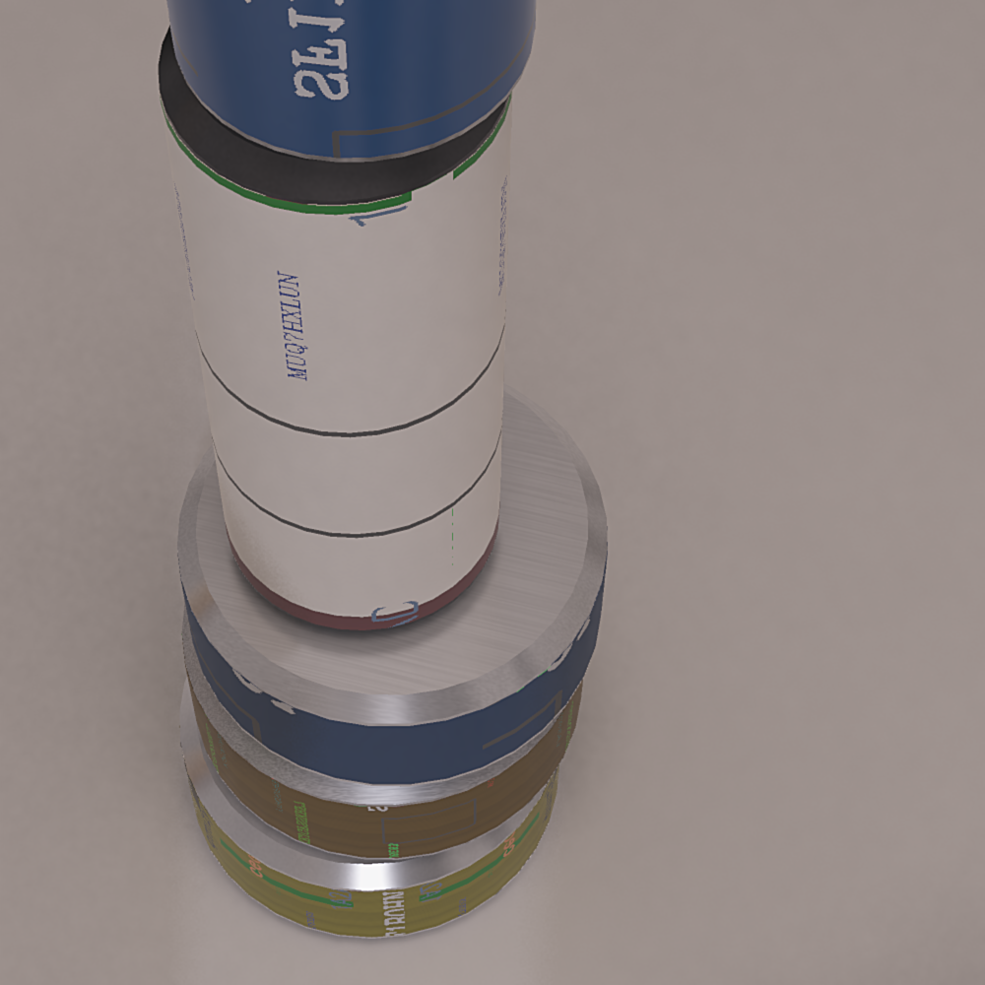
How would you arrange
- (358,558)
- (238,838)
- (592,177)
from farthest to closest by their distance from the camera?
(592,177), (238,838), (358,558)

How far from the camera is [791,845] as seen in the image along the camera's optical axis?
21.25 inches

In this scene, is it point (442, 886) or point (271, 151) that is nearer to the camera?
point (271, 151)

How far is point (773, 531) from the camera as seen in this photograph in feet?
1.921

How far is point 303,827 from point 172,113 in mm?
190

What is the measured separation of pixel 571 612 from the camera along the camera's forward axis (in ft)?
1.486

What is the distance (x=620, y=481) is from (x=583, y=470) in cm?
12.3

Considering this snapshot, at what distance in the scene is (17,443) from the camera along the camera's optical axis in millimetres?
597

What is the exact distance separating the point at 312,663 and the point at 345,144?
14.3cm

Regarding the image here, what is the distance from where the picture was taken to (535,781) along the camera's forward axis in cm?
49.5

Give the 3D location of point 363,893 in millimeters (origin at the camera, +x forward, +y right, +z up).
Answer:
(501, -27, -85)

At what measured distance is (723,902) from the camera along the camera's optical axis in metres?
0.532

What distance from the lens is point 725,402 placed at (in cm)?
60.7

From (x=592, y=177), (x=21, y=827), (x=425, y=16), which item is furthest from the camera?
(x=592, y=177)

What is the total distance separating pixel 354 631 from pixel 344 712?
1.5 cm

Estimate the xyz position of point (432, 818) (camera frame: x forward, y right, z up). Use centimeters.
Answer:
(47.9, -1.2, -6.6)

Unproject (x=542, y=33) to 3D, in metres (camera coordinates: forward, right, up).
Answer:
(0.676, 0.014, 0.132)

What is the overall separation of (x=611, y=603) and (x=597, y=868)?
70mm

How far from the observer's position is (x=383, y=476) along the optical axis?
0.399 metres

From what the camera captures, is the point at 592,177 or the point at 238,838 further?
the point at 592,177

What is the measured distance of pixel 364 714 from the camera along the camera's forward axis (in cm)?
44.2

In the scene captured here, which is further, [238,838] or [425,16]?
[238,838]
